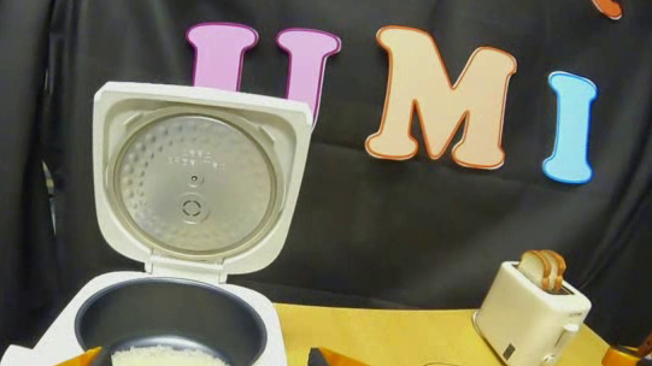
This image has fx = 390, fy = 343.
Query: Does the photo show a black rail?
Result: nope
Query: How far off is the point at (x=215, y=242) from whoever took this picture? Use centimetres.
Result: about 42.7 centimeters
Query: Give a pixel on a white toaster, and its distance along the optical axis in centimetres.
Result: (x=529, y=317), 54.5 centimeters
